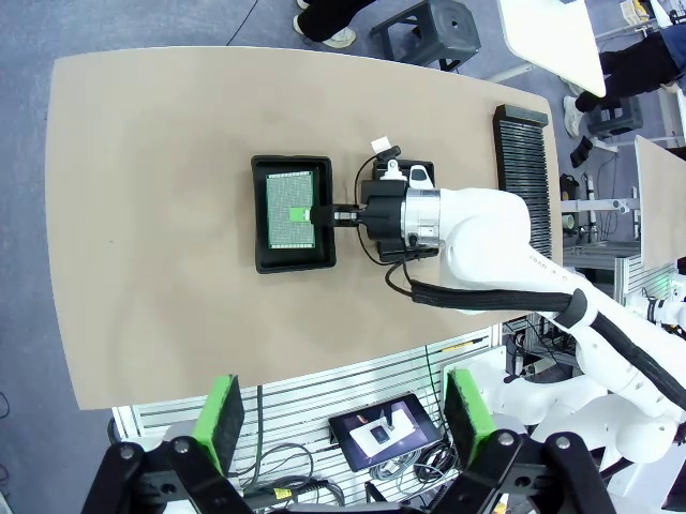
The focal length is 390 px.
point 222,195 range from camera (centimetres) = 60.0
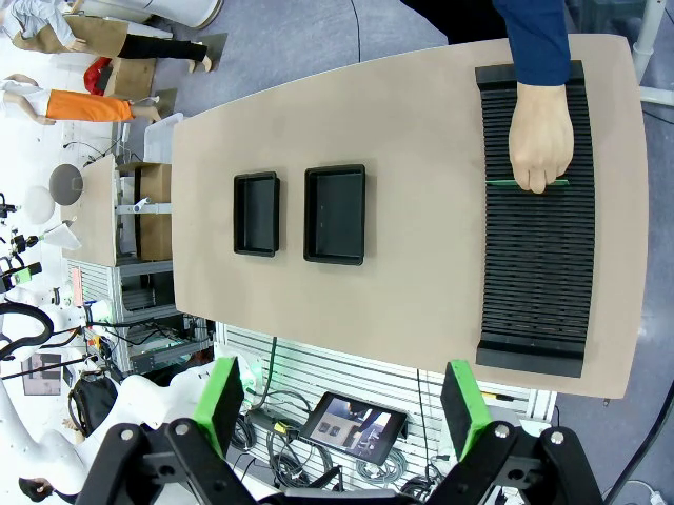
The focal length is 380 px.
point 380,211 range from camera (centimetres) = 69.8
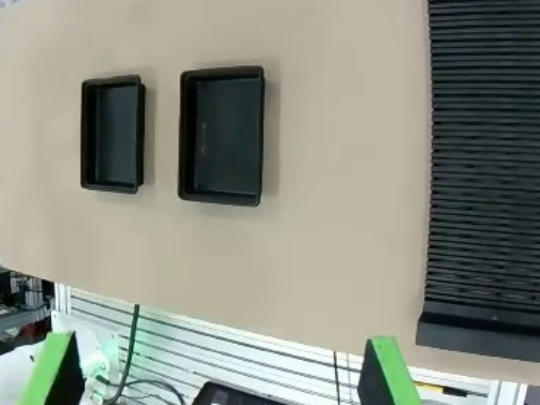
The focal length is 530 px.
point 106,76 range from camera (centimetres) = 86.2
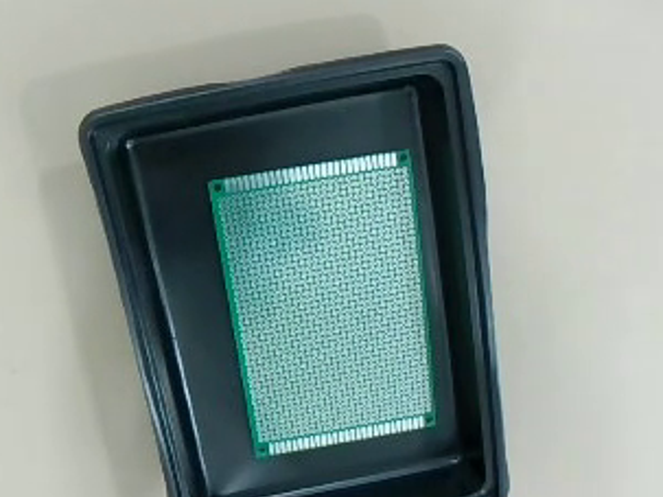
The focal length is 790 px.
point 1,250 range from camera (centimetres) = 29.0
